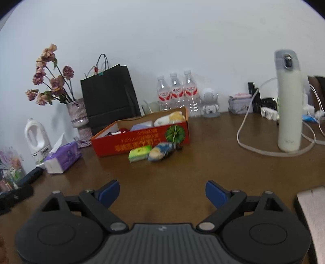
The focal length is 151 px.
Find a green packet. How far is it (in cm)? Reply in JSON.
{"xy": [139, 152], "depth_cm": 40.5}
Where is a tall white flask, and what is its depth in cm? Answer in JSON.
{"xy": [288, 101], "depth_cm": 22.1}
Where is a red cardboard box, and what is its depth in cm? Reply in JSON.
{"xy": [142, 140], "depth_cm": 44.0}
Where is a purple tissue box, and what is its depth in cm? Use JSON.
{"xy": [62, 158], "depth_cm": 43.6}
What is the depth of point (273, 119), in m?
0.45
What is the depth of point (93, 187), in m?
0.33
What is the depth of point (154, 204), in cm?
24.2
